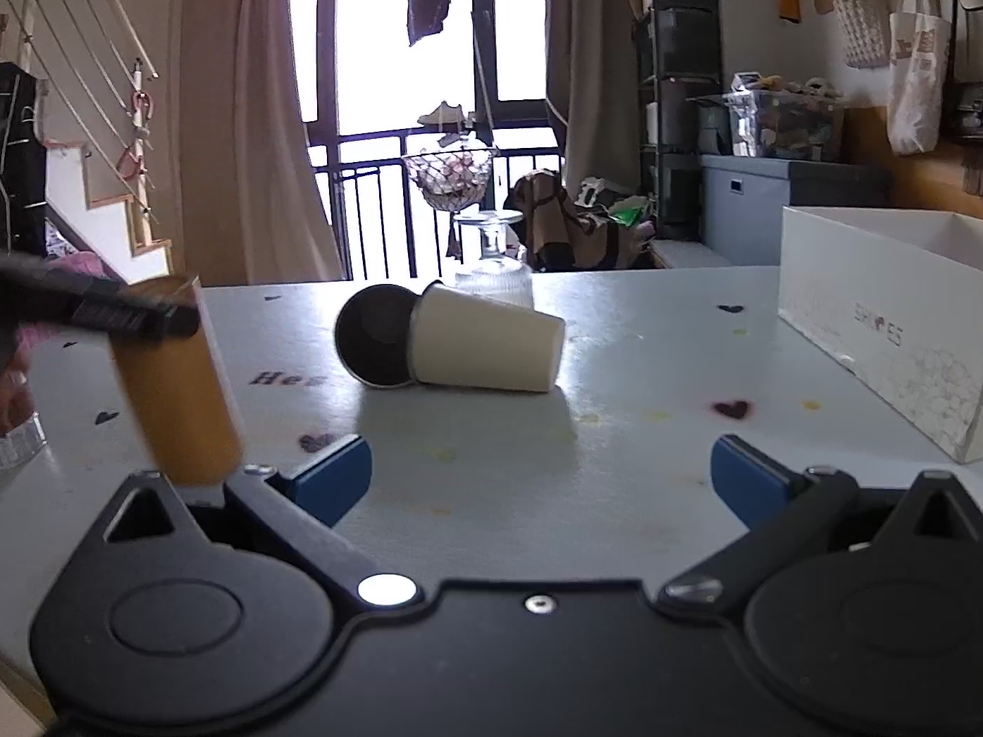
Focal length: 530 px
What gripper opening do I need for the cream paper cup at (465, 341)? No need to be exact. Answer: 6 cm
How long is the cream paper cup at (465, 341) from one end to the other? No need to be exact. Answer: 11 cm
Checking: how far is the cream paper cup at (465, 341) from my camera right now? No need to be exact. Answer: 36 cm
